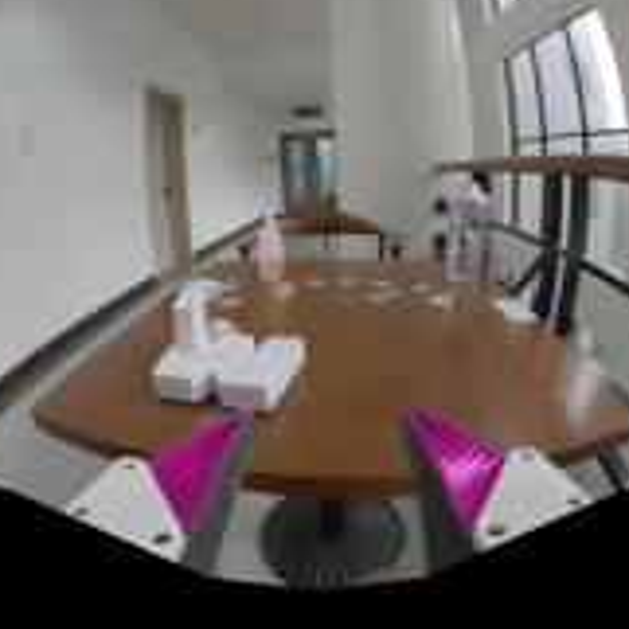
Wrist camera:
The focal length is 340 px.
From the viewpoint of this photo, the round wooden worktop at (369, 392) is 0.351 m away.
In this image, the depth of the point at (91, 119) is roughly 1.962 m.
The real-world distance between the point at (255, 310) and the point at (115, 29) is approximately 3.279 m.
